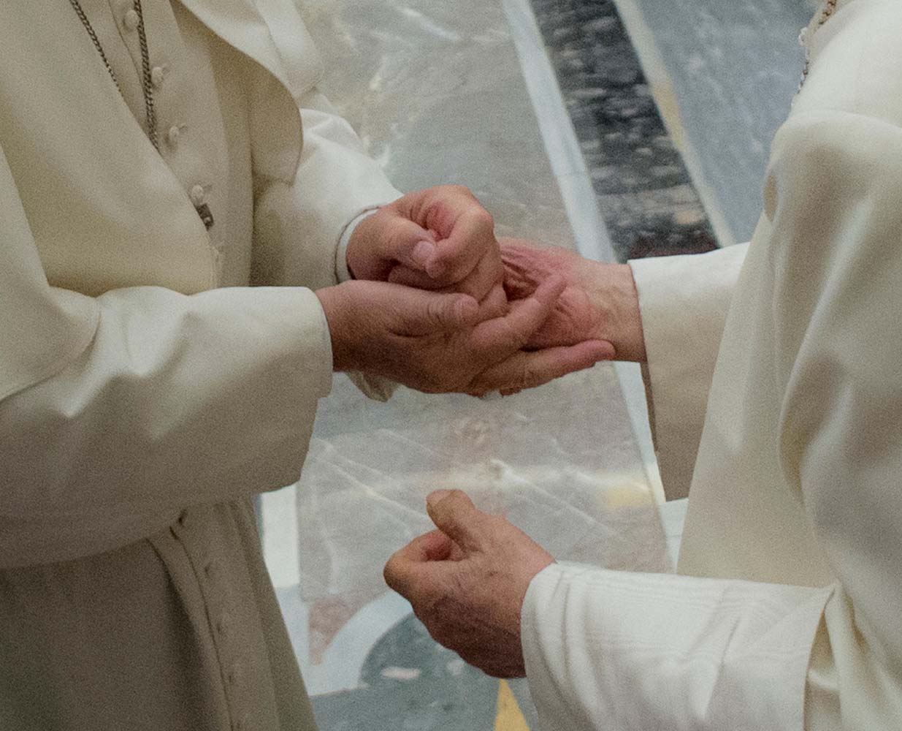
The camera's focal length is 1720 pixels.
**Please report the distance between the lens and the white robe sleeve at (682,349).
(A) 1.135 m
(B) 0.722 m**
A

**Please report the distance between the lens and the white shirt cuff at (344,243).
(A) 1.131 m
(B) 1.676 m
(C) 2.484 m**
A

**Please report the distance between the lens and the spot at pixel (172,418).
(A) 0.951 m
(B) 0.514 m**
A

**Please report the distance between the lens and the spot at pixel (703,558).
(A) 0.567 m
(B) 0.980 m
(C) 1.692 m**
B

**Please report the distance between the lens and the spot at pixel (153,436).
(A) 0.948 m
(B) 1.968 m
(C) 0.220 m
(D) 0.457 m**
A

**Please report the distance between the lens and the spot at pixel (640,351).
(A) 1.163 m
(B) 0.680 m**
A

